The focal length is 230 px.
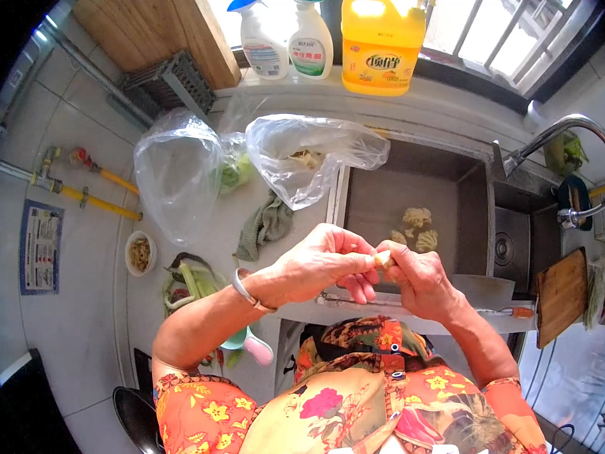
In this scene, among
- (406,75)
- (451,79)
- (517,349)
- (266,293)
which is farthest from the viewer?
(517,349)

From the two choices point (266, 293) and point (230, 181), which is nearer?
point (266, 293)

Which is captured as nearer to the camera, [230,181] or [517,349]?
[230,181]

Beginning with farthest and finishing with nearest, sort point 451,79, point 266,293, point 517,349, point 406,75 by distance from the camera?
point 517,349
point 451,79
point 406,75
point 266,293

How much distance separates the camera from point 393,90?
407 millimetres

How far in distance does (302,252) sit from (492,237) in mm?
509

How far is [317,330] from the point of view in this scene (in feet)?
1.386

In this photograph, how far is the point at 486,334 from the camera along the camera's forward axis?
0.214 metres

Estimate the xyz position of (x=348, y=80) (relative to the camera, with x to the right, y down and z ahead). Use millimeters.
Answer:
(86, -306, 412)

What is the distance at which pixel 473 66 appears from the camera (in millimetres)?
421

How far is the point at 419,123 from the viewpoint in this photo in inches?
19.68

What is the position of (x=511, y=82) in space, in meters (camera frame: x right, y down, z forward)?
(0.601, -0.454, 0.380)

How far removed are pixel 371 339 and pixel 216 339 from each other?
255mm

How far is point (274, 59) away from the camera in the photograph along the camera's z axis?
0.423m

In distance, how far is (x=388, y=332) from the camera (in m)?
0.358

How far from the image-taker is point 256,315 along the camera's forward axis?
232 mm

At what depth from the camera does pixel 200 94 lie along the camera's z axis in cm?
48.7

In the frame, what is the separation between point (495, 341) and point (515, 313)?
0.310 metres

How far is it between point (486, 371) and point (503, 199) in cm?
64.4

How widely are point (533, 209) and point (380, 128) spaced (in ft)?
2.148

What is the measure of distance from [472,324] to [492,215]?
1.208ft

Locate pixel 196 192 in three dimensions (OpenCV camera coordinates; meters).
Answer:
(-0.239, -0.079, 0.483)

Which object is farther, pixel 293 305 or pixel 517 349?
pixel 517 349
